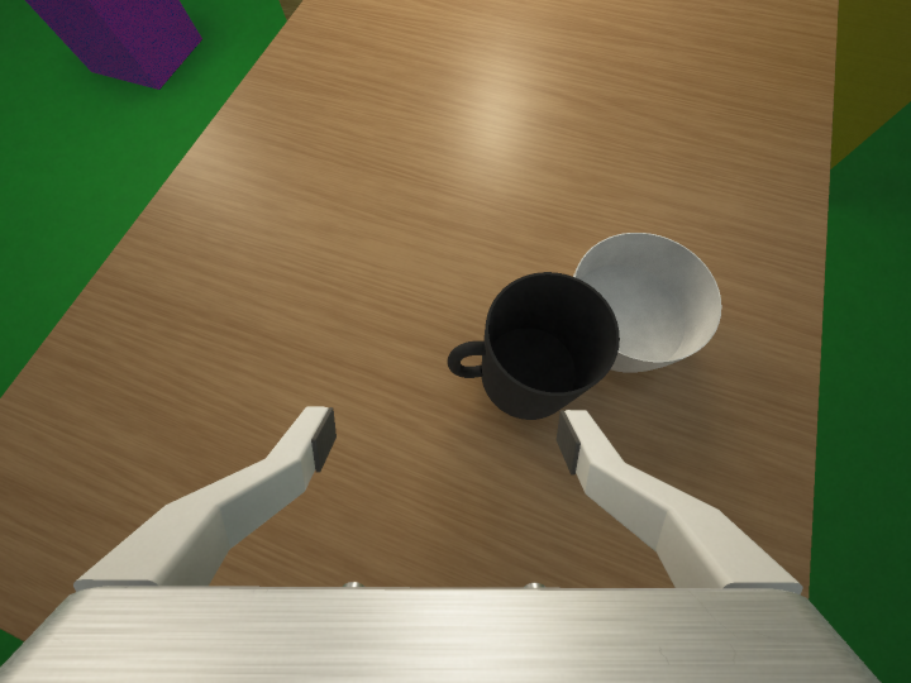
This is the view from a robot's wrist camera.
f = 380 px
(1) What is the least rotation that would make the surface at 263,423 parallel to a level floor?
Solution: 0°.
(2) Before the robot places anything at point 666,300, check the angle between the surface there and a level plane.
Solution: 0°.
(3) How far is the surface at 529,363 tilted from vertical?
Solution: 90°.
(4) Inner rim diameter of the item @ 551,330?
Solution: 82 millimeters.
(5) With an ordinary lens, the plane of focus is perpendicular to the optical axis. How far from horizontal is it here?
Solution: 20°.
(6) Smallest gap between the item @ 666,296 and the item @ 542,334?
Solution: 5 millimeters.
